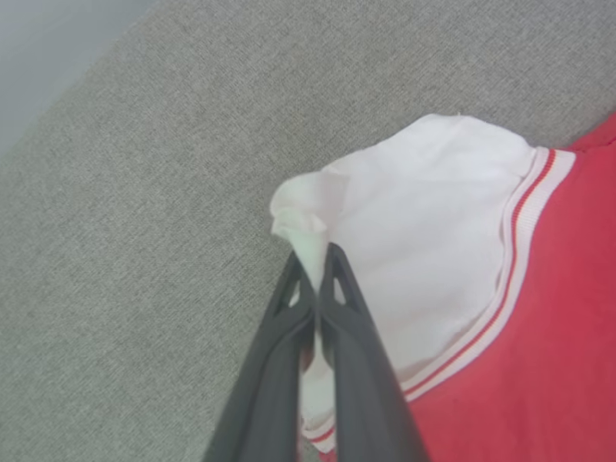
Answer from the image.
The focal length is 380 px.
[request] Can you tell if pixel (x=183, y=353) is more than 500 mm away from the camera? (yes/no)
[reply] No
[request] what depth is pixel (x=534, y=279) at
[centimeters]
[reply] ~16.5 cm
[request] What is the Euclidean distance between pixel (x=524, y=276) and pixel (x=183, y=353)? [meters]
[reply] ~0.167 m
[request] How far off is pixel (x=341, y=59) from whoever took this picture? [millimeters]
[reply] ~197 mm
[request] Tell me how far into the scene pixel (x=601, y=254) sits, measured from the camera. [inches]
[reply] ~6.4 in
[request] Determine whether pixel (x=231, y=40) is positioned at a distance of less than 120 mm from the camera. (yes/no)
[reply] No
